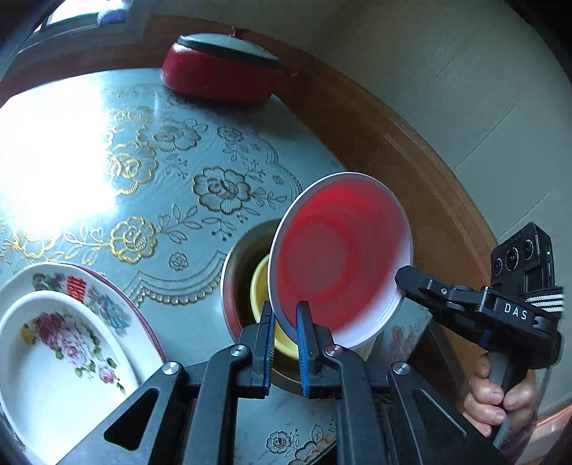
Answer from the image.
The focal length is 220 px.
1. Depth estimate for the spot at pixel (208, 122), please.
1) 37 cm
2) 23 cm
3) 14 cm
1
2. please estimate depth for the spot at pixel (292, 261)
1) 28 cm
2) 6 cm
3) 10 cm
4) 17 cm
4
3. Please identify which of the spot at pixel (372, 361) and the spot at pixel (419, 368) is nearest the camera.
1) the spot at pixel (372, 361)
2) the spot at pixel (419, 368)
1
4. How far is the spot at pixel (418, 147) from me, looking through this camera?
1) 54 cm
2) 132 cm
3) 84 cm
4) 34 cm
3
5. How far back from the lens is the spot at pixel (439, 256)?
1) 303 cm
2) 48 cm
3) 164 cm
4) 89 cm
4
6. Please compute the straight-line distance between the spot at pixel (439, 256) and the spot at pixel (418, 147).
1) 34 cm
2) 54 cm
2
